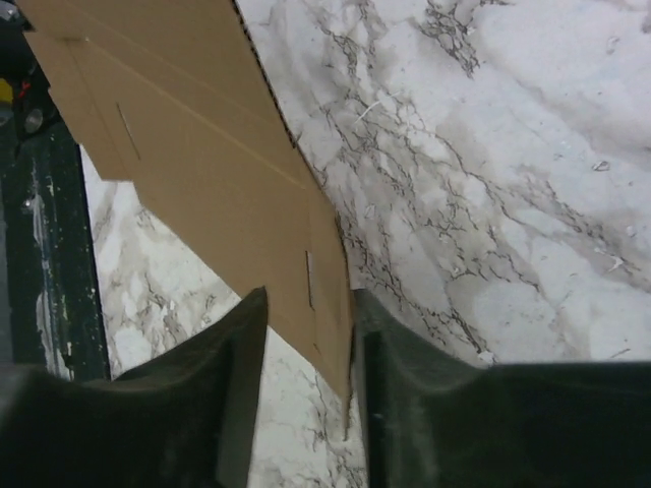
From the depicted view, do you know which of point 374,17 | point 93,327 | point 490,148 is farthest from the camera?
point 93,327

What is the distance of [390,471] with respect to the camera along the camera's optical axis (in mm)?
75

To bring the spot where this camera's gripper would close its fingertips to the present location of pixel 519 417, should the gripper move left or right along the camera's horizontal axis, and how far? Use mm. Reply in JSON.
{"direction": "right", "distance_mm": 22}

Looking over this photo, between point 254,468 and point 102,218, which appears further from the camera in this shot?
point 102,218

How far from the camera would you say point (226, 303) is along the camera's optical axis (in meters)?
0.33

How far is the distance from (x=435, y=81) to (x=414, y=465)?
0.28 m

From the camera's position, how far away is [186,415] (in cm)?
6.1

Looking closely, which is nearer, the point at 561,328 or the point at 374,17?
the point at 561,328

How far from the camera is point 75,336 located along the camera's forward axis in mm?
389

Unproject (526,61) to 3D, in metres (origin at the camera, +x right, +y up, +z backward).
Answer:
(0.133, 0.123, -0.265)

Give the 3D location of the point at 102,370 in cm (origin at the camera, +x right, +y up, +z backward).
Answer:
(-20.9, -11.5, -36.7)

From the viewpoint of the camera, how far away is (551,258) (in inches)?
9.41

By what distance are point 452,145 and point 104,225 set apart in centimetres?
33.7

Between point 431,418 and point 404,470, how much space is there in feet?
0.09

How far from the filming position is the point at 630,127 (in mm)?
235

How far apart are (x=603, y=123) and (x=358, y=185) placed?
15.8 centimetres

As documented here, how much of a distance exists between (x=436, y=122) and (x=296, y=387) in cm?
21.4

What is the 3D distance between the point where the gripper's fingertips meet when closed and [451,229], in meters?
0.15

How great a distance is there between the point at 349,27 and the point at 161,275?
0.872 ft

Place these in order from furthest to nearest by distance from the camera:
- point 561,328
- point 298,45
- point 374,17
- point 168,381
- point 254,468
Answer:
point 298,45 → point 374,17 → point 254,468 → point 561,328 → point 168,381

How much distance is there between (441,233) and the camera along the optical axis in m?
0.27

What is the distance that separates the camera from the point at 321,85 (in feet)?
1.07

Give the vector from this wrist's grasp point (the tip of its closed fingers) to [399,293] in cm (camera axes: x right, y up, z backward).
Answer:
(5.5, -1.4, -12.2)

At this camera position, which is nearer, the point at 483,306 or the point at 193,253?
the point at 483,306

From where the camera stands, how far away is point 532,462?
0.099ft

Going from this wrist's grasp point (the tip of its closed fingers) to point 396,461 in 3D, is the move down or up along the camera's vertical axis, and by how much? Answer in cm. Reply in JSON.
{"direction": "down", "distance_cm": 1.9}

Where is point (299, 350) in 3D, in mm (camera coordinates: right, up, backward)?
(-20, -75, -288)
